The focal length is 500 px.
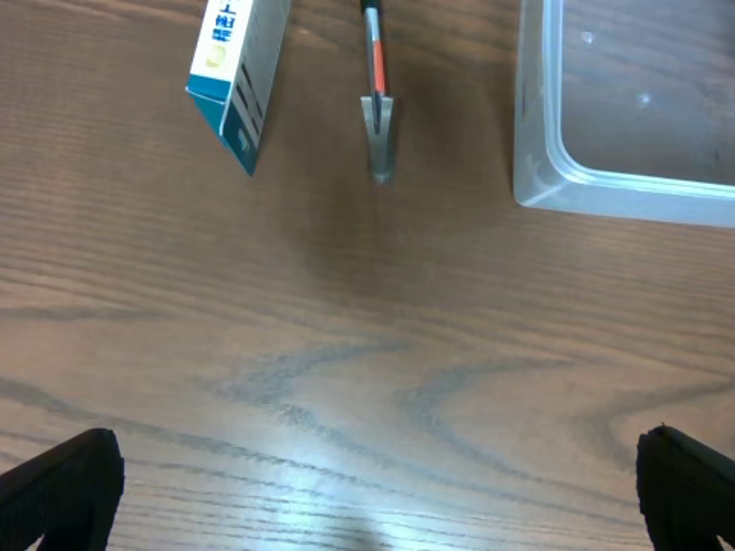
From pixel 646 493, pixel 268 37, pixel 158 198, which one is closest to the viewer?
pixel 646 493

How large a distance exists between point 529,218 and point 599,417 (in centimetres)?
13.0

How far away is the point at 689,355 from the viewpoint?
0.301m

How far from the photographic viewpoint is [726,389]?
11.76 inches

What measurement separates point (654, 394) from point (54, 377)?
1.189ft

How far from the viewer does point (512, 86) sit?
12.60 inches

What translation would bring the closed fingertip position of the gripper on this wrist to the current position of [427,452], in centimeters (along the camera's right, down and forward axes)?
(3.2, 7.2, 20.0)

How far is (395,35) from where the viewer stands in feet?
1.061

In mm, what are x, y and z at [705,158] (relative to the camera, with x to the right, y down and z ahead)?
(223, -77, 314)

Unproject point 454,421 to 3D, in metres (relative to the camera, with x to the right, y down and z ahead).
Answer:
(0.052, 0.088, 0.297)

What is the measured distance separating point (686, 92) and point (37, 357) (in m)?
0.442

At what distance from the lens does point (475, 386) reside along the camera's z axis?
299 millimetres

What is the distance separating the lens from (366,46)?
32.1 centimetres

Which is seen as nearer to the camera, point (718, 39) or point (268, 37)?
point (268, 37)

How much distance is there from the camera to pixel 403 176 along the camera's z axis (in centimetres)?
31.3

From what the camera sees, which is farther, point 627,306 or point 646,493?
point 627,306

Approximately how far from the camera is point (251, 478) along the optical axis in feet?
0.963

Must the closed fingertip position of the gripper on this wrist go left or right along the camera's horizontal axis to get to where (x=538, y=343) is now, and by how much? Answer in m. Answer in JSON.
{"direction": "right", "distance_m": 0.101}

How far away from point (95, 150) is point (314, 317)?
17.1cm

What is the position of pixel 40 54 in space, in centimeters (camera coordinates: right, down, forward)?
(-20.5, -13.9, 32.1)

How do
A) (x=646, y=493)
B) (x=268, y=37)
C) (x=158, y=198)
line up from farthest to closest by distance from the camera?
1. (x=158, y=198)
2. (x=268, y=37)
3. (x=646, y=493)

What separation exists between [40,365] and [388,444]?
0.210 m

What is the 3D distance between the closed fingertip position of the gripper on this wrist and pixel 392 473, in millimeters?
216

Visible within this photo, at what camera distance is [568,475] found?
293mm

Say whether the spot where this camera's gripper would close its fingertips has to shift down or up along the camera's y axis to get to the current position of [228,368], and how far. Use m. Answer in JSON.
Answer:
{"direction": "down", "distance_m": 0.021}

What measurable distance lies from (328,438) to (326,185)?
0.153m

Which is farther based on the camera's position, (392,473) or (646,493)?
(392,473)
